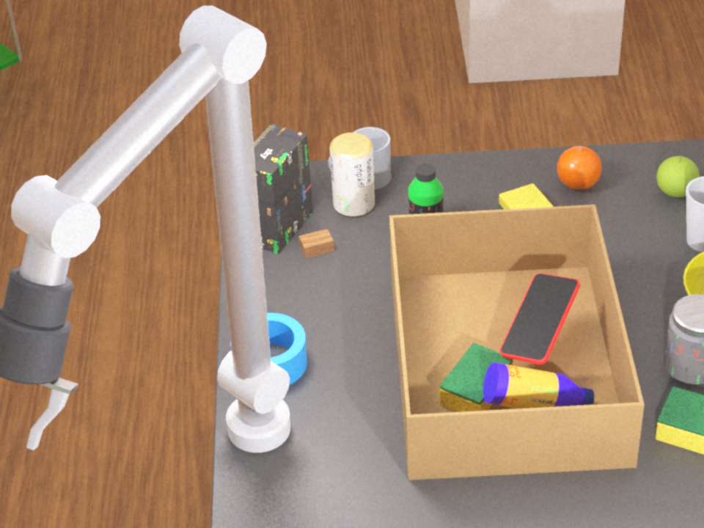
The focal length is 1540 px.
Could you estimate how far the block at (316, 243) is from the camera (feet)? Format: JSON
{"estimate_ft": 7.7}

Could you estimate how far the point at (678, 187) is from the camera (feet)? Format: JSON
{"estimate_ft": 7.9}

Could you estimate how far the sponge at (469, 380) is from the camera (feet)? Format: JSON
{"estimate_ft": 6.9}

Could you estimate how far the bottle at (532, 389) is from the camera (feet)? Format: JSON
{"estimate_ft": 6.7}

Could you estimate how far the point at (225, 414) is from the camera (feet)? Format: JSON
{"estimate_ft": 7.0}

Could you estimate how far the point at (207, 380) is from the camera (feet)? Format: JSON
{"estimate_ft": 10.1}

